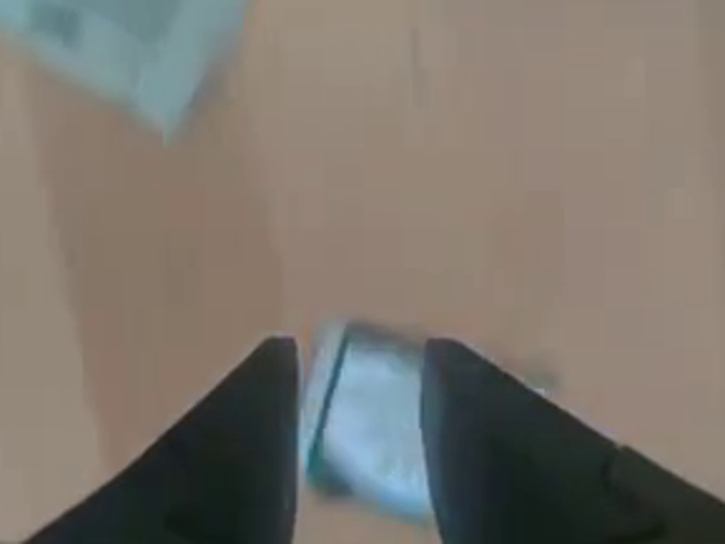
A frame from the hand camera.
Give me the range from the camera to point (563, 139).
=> Around 173 mm.
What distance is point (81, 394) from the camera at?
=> Somewhere near 179 mm.
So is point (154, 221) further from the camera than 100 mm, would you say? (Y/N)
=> Y
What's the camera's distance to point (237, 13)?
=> Approximately 166 mm.
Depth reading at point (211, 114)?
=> 169 mm, roughly.
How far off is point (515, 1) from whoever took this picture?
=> It's roughly 168 mm from the lens.
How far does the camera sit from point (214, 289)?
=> Roughly 176 mm from the viewpoint.
